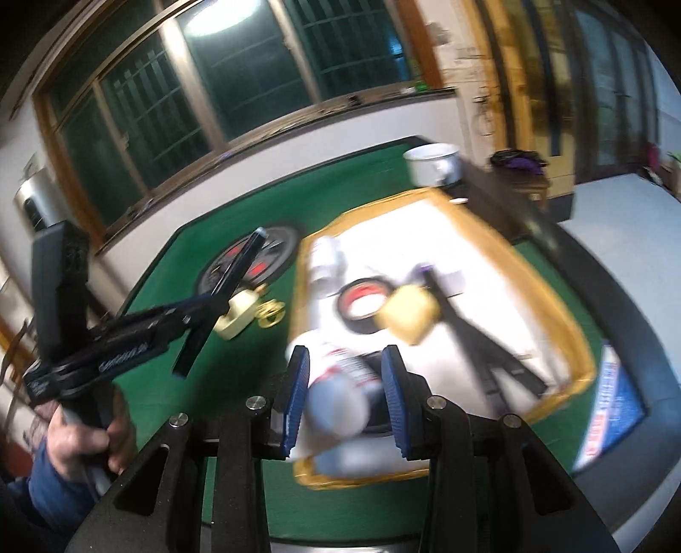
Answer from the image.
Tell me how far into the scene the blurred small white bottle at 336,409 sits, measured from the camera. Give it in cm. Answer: 10.9 cm.
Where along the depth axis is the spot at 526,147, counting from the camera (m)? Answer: 1.021 m.
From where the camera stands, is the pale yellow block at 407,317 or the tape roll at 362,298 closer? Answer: The pale yellow block.
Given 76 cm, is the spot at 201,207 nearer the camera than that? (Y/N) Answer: N.
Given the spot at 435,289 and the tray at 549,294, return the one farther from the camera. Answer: The spot at 435,289.
